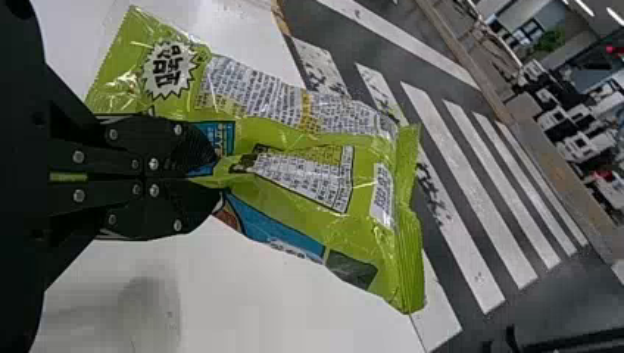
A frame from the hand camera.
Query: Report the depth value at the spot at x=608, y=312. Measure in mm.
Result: About 3576mm from the camera.
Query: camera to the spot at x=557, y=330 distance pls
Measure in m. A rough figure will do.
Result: It's about 2.57m away.
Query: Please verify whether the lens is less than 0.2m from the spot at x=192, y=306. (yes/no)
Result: no
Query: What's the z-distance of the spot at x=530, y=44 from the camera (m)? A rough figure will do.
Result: It's roughly 12.44m from the lens.
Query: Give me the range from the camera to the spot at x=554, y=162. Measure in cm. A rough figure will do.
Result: Looks like 613cm.
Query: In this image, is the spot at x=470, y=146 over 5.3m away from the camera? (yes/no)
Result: no
